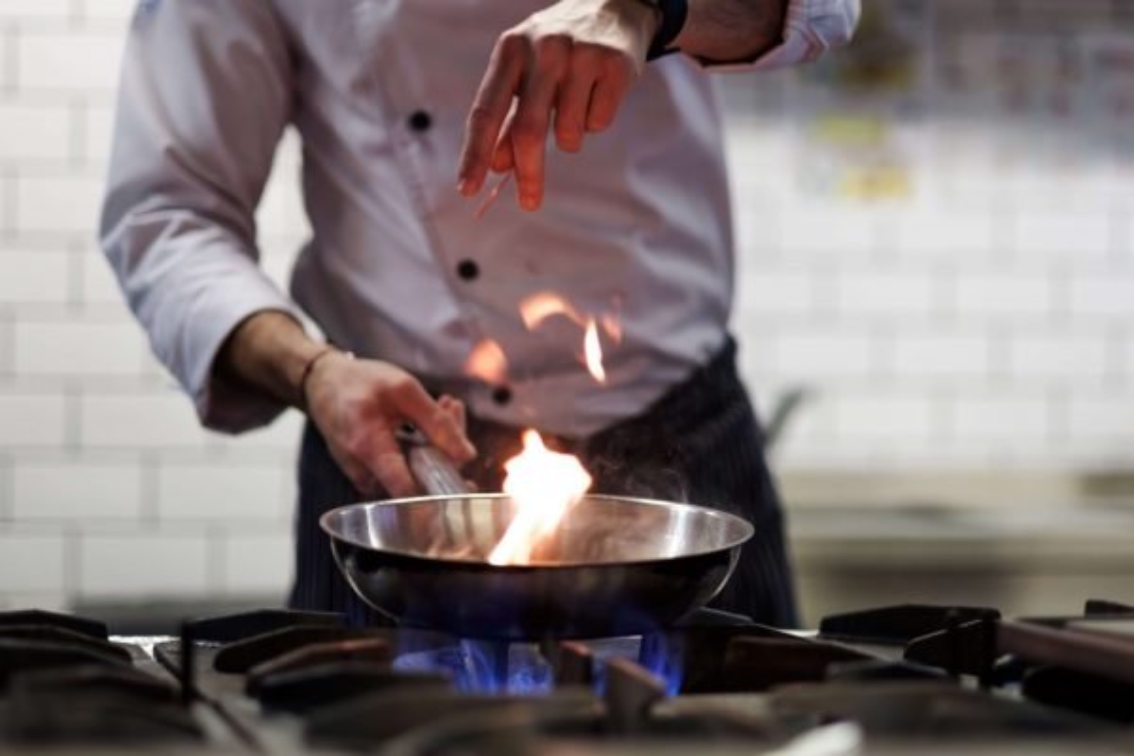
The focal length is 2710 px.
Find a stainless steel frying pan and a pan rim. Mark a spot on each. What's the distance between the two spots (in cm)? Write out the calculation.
Stainless steel frying pan: at (547, 590), depth ≈ 164.9 cm
Pan rim: at (539, 564), depth ≈ 170.4 cm
Difference in the image plane ≈ 1.3 cm
Depth difference = 170.4 - 164.9 = 5.5 cm
Distance = √(difference in the image plane² + depth difference²) = √(1.3² + 5.5²) = 5.7 cm
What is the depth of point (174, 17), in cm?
235.4
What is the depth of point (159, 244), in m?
2.302
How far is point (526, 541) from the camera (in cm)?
184.5
